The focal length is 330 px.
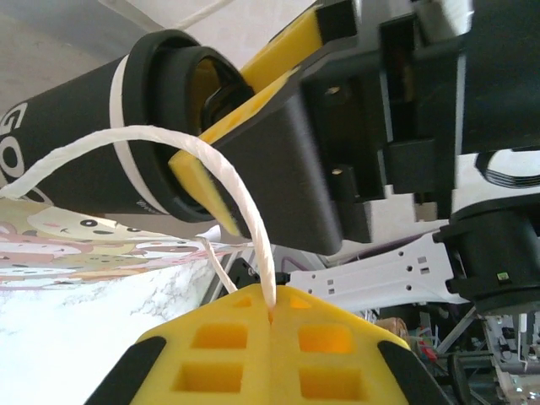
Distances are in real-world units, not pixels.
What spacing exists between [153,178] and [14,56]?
1.254ft

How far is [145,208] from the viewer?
0.471ft

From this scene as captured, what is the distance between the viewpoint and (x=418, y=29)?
0.09 meters

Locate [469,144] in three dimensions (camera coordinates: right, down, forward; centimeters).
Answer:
(6.7, -1.9, 11.0)

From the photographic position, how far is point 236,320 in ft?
0.23

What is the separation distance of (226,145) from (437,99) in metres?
0.06

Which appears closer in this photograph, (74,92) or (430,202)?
(430,202)

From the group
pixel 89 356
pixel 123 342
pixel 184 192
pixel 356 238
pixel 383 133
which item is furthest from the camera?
pixel 123 342

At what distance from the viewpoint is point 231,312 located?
0.07m

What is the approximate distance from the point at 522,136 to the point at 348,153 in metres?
0.06

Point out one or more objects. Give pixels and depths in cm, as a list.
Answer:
- cup (76, 169): 14.4 cm

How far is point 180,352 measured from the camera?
0.06m

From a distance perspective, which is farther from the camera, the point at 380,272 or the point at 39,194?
the point at 380,272

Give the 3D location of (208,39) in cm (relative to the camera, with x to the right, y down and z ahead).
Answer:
(-10.4, -28.1, 57.1)

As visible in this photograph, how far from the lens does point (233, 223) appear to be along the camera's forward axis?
116 millimetres

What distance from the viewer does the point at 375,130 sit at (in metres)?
0.09

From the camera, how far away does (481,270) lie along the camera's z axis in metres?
0.28

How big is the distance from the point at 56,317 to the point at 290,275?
26.8 centimetres
